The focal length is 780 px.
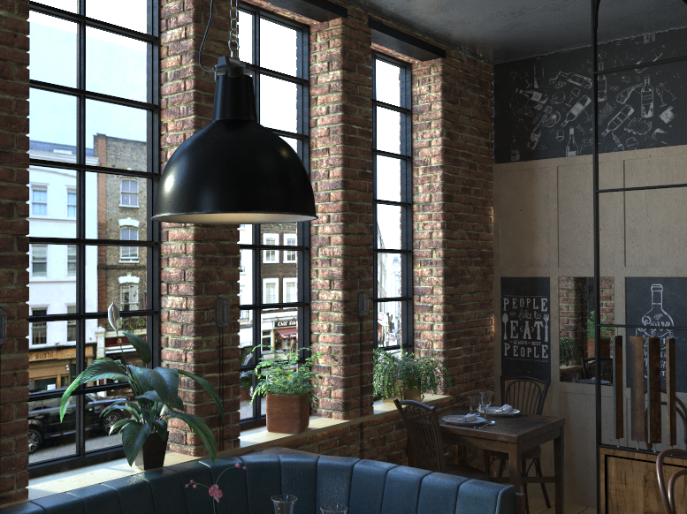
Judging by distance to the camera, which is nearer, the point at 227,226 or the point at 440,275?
the point at 227,226

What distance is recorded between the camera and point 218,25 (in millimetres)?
3799

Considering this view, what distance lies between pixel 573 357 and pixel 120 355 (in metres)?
3.57

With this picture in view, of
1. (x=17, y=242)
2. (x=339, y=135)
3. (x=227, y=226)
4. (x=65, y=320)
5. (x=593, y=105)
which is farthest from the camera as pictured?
(x=339, y=135)

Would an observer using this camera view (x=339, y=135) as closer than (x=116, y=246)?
No

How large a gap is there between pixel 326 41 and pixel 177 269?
1.84 meters

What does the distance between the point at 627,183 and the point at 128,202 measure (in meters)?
3.64

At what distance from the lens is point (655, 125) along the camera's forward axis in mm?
5655

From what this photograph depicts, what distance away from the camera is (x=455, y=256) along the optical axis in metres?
5.77

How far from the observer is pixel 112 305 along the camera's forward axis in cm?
332

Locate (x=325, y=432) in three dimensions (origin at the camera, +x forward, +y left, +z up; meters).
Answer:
(4.47, 0.10, -1.00)

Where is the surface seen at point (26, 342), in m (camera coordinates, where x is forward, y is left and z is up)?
(2.89, 1.22, -0.33)

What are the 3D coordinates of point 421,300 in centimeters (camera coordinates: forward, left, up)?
(573, -55, -31)

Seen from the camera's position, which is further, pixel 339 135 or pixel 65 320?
pixel 339 135

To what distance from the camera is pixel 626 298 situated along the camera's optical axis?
18.8ft

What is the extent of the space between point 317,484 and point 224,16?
2304mm

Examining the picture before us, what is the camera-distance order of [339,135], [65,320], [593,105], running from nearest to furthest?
[65,320], [593,105], [339,135]

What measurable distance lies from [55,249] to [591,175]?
3997 mm

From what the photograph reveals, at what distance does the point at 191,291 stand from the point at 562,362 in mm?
3329

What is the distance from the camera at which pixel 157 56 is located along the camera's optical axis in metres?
3.79

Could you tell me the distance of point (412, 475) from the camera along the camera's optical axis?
11.2ft

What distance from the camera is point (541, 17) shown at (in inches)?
206

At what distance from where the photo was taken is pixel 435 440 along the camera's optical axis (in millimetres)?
4719
